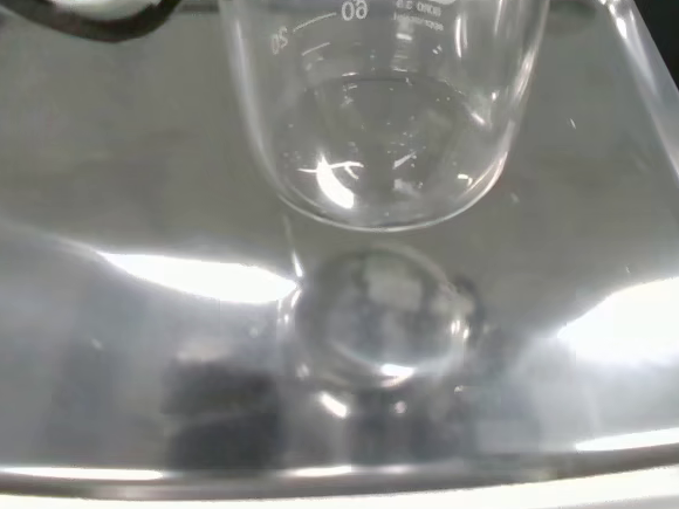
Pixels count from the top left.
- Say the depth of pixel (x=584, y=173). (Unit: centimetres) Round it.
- 27 centimetres from the camera.
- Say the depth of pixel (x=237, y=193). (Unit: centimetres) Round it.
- 26 centimetres from the camera.
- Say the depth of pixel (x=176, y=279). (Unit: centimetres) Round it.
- 24 centimetres from the camera.
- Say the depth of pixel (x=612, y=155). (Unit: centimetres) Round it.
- 28 centimetres from the camera.
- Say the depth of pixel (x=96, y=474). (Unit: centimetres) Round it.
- 20 centimetres from the camera.
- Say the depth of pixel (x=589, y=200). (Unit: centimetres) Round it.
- 26 centimetres from the camera.
